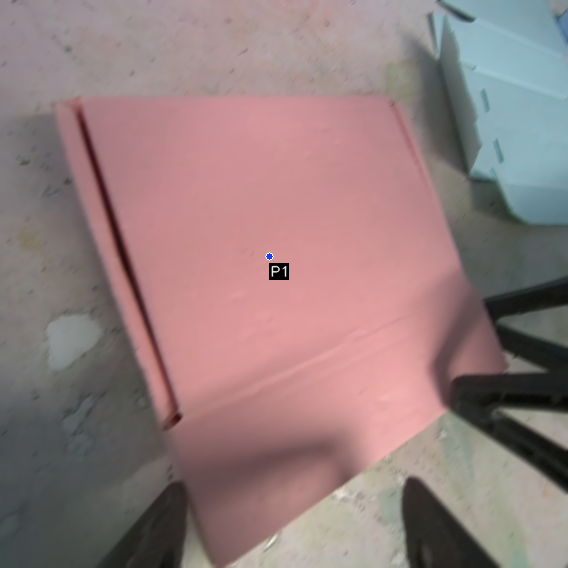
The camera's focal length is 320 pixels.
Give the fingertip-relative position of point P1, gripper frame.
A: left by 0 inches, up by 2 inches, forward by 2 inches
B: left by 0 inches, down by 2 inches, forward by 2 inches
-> A: left by 0 inches, up by 2 inches, forward by 2 inches
